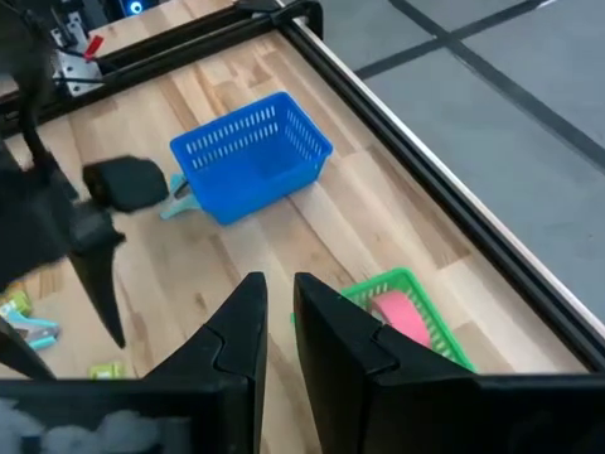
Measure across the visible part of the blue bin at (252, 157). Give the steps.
Physical size ~ 12.1 cm
Edges: (234, 111), (277, 200)
Apparent size = sqrt((277 - 234)**2 + (200 - 111)**2) = 99 px
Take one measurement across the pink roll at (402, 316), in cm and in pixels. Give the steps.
Physical size ~ 5.4 cm
Edges: (381, 295), (430, 344)
Apparent size = sqrt((430 - 381)**2 + (344 - 295)**2) = 69 px
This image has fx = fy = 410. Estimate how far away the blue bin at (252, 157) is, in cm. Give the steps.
Distance from the camera = focal length * physical size / apparent size = 410 * 12.1 / 99 = 50.1 cm
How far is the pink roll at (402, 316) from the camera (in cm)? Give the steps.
Distance from the camera = focal length * physical size / apparent size = 410 * 5.4 / 69 = 32.1 cm
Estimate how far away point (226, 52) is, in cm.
63.8
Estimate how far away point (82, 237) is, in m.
0.220
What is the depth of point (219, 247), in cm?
45.8
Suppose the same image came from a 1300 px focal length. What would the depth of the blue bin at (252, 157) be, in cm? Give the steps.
Distance from the camera = focal length * physical size / apparent size = 1300 * 12.1 / 99 = 158.9 cm
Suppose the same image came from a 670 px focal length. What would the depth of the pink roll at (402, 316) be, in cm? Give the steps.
Distance from the camera = focal length * physical size / apparent size = 670 * 5.4 / 69 = 52.4 cm
